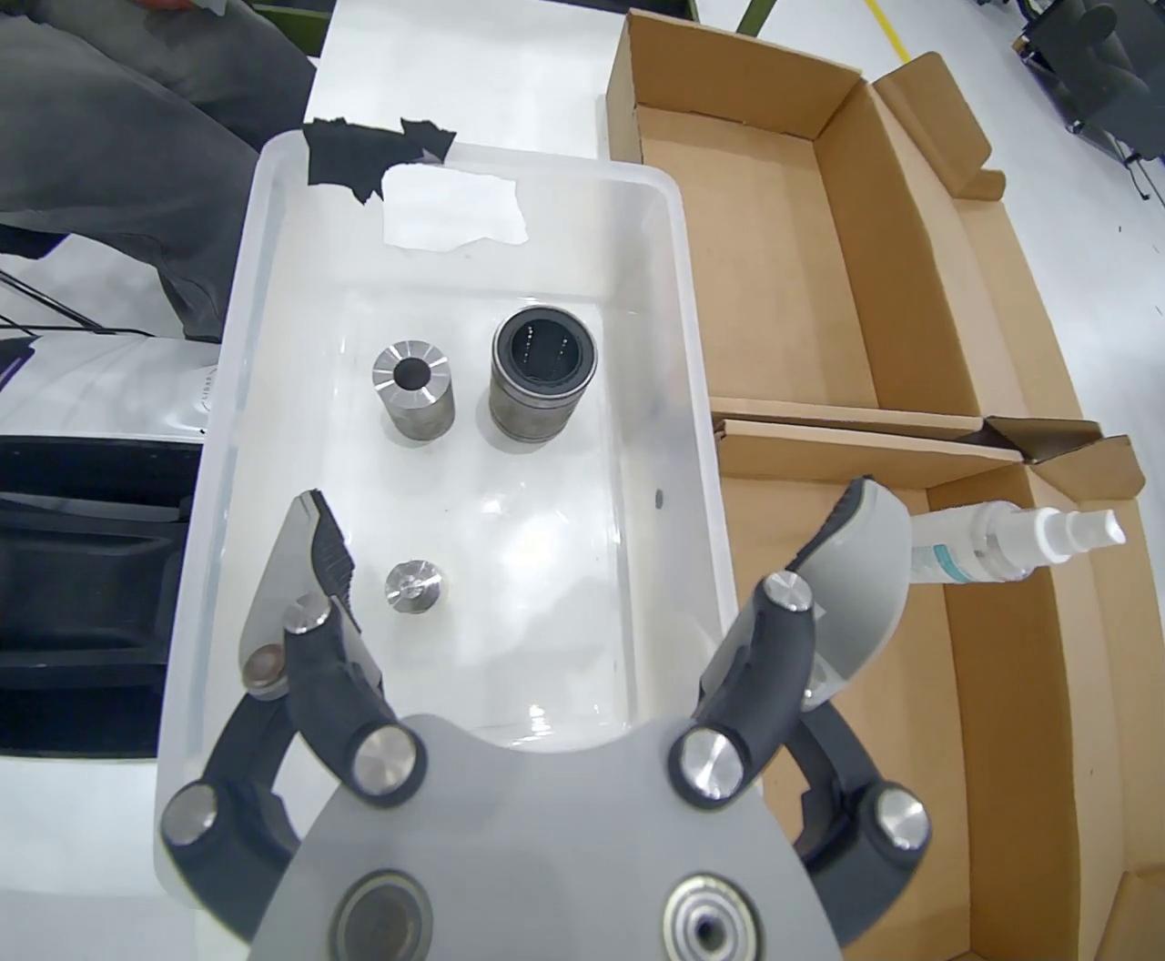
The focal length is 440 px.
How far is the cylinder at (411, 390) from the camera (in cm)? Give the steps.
Actual size ≈ 3.4 cm
Edges: (380, 396), (451, 384)
Apparent size = √((451 - 380)² + (396 - 384)²) = 72 px
Depth = focal length · actual size / apparent size = 440 · 3.4 / 72 = 20.8 cm
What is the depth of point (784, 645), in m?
0.07
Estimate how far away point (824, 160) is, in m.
0.38
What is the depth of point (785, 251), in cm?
34.8
